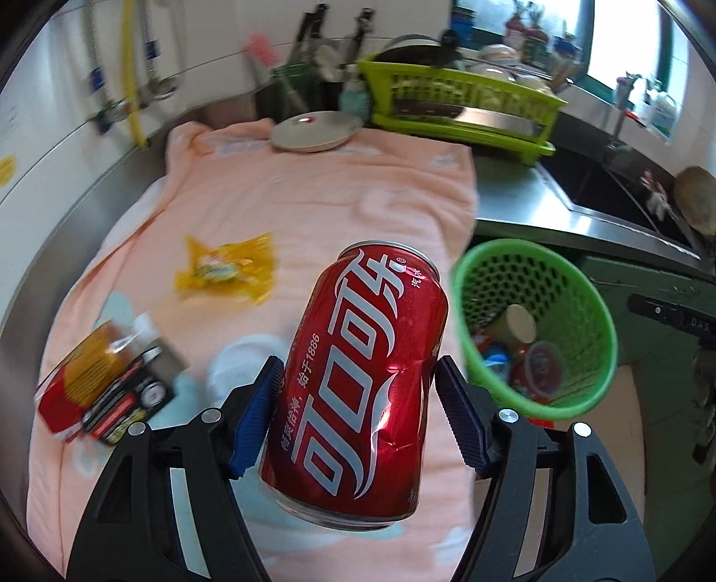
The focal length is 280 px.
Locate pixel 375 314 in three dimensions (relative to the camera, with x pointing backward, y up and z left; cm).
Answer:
(-10.0, -0.9, -0.6)

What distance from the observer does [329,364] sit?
9.0 centimetres

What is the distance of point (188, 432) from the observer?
6.0cm

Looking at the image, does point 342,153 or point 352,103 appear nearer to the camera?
point 342,153

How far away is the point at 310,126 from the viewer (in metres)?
0.516

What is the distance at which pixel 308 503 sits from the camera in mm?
67

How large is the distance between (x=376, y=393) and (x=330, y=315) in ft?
0.111

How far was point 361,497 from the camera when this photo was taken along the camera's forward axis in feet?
0.224

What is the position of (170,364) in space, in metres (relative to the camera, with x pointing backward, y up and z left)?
(-0.196, -0.066, 0.167)

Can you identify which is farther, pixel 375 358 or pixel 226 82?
pixel 226 82

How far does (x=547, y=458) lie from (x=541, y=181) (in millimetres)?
564

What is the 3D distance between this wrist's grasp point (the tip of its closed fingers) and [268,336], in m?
0.119

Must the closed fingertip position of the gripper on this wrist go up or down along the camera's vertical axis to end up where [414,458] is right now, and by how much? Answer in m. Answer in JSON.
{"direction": "down", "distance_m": 0.024}

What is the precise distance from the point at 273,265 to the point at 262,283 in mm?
21

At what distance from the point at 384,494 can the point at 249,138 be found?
2.068 ft

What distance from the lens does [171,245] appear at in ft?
1.046

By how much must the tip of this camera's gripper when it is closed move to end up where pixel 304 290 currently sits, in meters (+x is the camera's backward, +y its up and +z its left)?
(-0.138, 0.034, 0.054)

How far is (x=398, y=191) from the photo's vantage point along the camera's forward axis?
0.365 metres

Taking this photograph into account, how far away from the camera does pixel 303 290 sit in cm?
26.8

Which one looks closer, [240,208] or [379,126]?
[240,208]

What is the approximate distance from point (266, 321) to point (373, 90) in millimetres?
443

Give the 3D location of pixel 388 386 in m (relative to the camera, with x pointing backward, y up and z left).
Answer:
(-0.086, -0.032, -0.009)

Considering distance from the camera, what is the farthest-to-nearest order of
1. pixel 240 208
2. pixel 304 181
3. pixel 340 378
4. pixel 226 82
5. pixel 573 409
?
pixel 226 82 → pixel 304 181 → pixel 240 208 → pixel 573 409 → pixel 340 378

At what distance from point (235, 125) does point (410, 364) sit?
0.610 metres

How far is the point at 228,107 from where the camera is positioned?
1.552 feet

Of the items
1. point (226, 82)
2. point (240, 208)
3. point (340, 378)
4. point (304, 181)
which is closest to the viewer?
point (340, 378)

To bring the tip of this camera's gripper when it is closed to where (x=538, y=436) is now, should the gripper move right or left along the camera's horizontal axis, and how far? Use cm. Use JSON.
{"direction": "right", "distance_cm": 5.5}
